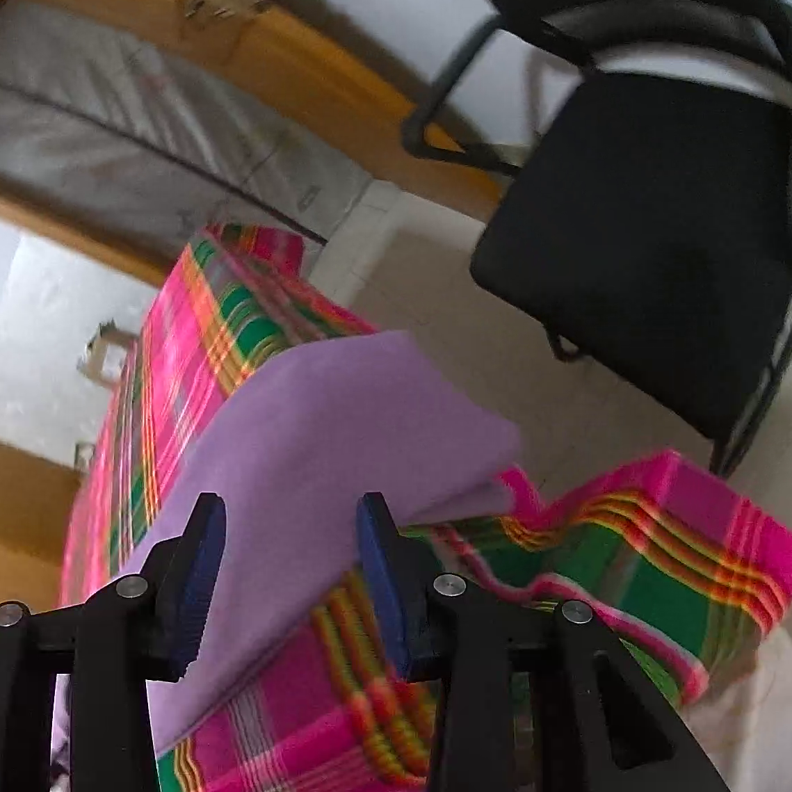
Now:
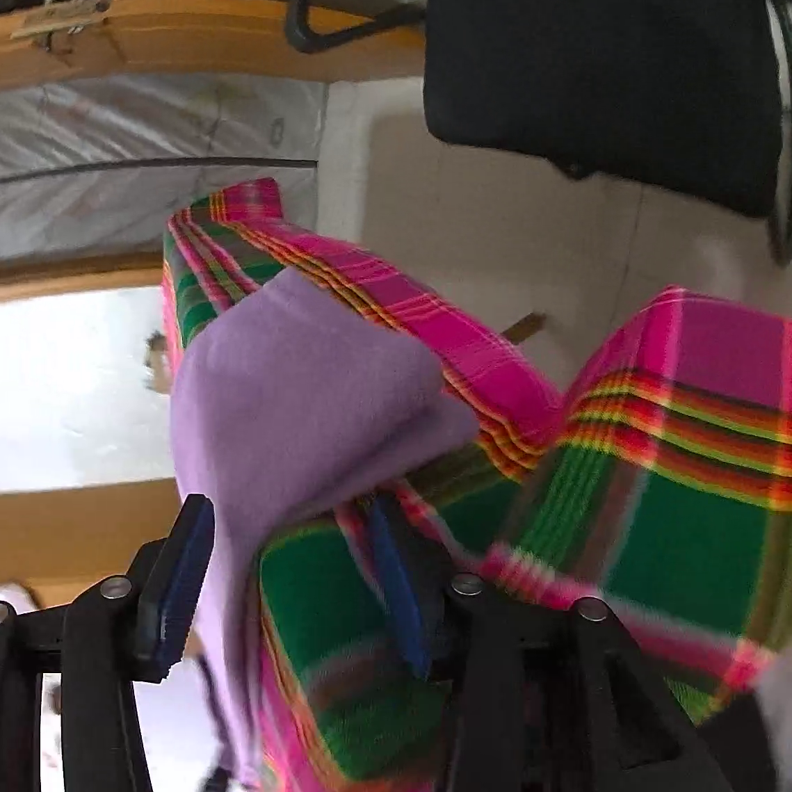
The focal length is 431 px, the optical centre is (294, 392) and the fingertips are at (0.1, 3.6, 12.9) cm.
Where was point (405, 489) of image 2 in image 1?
[450, 531]
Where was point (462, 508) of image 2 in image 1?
[496, 554]
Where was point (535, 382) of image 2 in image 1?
[535, 490]
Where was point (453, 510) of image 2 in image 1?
[488, 554]
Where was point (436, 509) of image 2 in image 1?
[477, 550]
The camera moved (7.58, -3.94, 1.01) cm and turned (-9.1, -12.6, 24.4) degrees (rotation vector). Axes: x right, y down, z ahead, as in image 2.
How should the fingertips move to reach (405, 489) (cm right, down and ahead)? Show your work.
Match in image 1: (450, 531)
Lens distortion: too large to triangulate
Estimated depth ≈ 13.9 cm
Right of the camera ≈ 3.7 cm
Down from the camera ≈ 3.3 cm
From the fingertips = (right, down, depth) − fingertips = (3.7, 3.3, 13.9) − (0.1, 3.6, 12.9) = (3.6, -0.3, 1.0) cm
If I closed now, would that point be between the fingertips? maybe
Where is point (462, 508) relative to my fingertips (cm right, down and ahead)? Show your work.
Match in image 1: (496, 554)
Lens distortion: too large to triangulate
Estimated depth ≈ 12.8 cm
Right of the camera ≈ 5.4 cm
Down from the camera ≈ 3.8 cm
From the fingertips = (right, down, depth) − fingertips = (5.4, 3.8, 12.8) − (0.1, 3.6, 12.9) = (5.3, 0.2, -0.1) cm
If I closed now, would that point be between the fingertips? no
